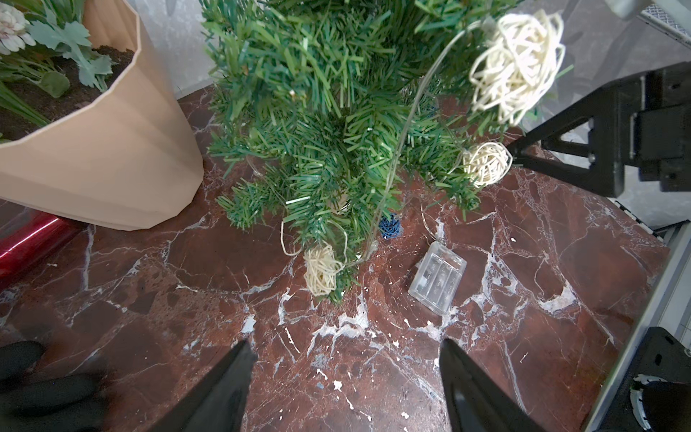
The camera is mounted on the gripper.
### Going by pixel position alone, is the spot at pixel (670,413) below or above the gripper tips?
below

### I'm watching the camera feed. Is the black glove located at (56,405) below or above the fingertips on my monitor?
below

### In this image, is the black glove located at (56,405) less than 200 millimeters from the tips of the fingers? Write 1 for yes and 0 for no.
0

